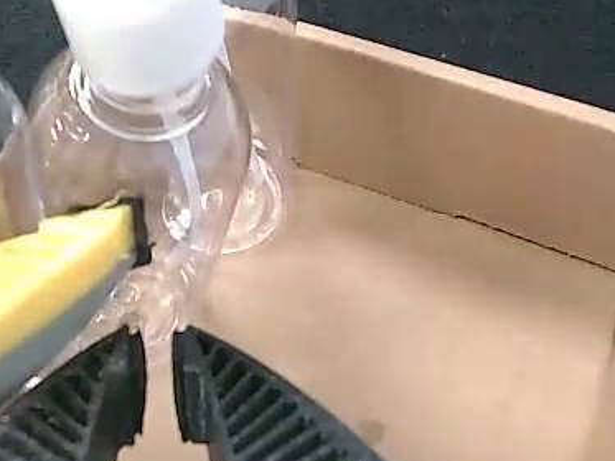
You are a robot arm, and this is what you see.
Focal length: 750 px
Operator: Please estimate how far the point at column 543, row 173 lies from the box floor at pixel column 419, row 346. [inches] Return JSON.
Robot: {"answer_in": 2.2}
Operator: Tell me if the point at column 94, row 298 is farther away than the point at column 378, row 262. Return JSON.
Robot: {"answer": false}
Operator: Please report the distance between the lens and the box floor at pixel column 419, row 346. [inches] Return JSON.
Robot: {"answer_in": 8.2}
Operator: If I'm looking through this camera, how far away is the point at column 408, row 4? [inches] Return JSON.
Robot: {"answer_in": 11.3}
Operator: Compare the depth of the point at column 543, row 173 and the point at column 203, row 344. Which is farther? Return JSON.
Robot: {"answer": "point at column 543, row 173"}
Operator: How far are the point at column 203, row 344 and the point at column 408, row 4 from each other? [inches] Return JSON.
Robot: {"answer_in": 7.9}
